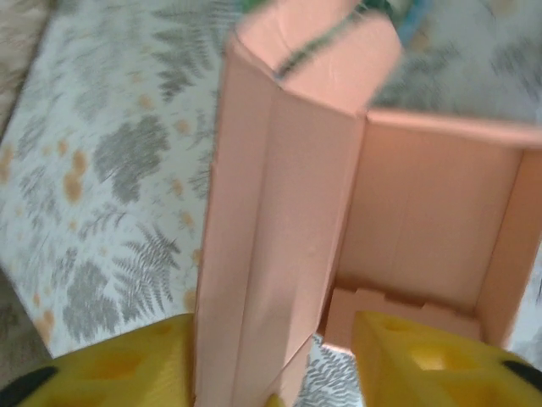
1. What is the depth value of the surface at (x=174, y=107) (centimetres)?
It's 33.2 cm away.
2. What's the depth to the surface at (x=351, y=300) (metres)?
Depth: 0.228 m.
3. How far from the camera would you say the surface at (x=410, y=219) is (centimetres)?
Estimated at 22.2 cm.
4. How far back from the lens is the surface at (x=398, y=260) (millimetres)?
Looks like 226 mm.
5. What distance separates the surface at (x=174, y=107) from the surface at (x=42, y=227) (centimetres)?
roughly 32.0 cm
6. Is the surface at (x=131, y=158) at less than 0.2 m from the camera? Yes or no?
No.
